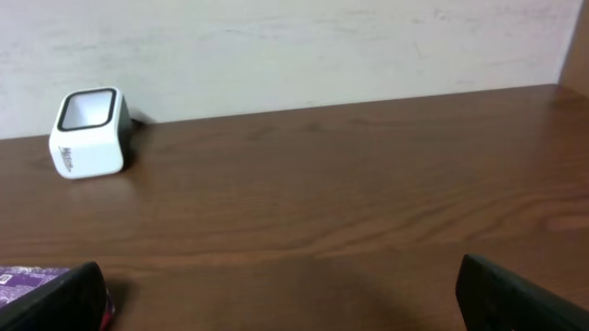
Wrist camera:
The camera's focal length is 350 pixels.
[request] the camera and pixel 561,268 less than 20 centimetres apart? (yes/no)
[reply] No
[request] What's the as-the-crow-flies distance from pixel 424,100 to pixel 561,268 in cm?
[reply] 37.5 centimetres
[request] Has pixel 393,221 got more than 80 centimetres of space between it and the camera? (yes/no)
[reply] No
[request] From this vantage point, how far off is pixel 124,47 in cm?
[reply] 52.0 centimetres
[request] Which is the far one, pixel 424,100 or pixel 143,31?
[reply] Pixel 424,100
